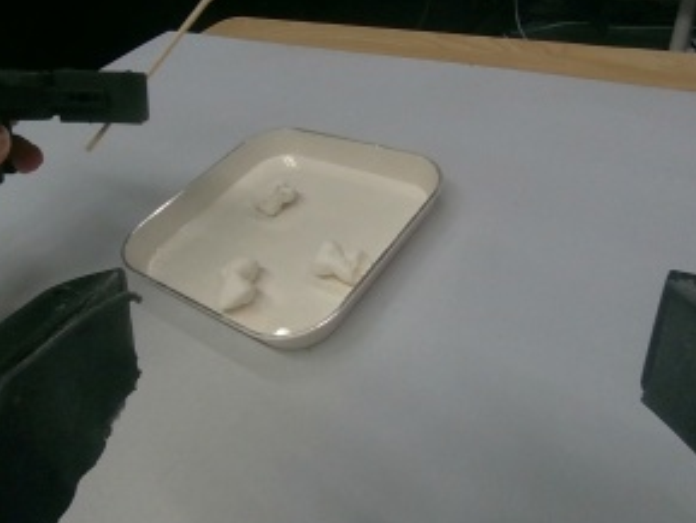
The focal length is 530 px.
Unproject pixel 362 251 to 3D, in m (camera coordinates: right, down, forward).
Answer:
(0.008, -0.005, 0.281)

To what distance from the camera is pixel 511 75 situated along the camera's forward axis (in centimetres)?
39.9

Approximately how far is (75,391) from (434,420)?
0.541 ft

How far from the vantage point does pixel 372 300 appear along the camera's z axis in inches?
10.36

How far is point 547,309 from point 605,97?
195mm

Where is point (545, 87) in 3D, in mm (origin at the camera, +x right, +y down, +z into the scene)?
(142, -125, 379)

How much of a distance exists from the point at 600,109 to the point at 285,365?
10.45 inches

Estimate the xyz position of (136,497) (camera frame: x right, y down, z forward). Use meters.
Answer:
(-0.086, 0.096, 0.209)

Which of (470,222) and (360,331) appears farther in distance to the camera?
(470,222)

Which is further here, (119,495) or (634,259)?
(634,259)

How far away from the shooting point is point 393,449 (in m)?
0.206

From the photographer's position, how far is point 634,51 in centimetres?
42.6

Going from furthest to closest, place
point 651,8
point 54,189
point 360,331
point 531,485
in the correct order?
1. point 651,8
2. point 54,189
3. point 360,331
4. point 531,485

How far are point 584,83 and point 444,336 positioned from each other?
24.2 cm

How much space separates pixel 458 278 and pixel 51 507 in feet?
0.717

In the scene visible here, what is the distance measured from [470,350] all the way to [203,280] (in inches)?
5.91

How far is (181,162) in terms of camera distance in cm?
39.5

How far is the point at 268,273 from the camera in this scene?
0.286 meters

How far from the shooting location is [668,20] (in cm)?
166.9

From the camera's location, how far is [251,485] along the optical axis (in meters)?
0.205

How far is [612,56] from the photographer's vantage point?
1.392 ft

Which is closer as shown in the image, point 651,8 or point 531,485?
point 531,485

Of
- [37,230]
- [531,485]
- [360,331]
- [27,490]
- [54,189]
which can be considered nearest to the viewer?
[27,490]
